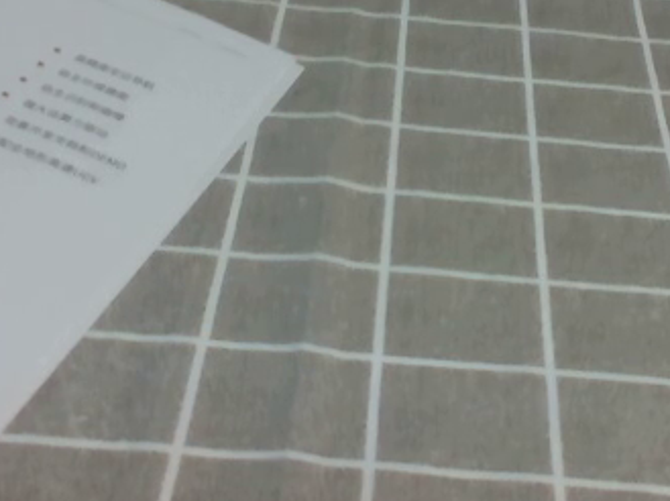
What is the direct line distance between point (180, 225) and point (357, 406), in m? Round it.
~0.09 metres
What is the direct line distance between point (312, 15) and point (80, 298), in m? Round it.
~0.18 metres
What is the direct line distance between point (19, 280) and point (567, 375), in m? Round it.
~0.15 metres
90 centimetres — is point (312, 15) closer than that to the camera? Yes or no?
Yes
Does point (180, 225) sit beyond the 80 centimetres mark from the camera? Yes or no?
No
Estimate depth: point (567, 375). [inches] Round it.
~13 inches
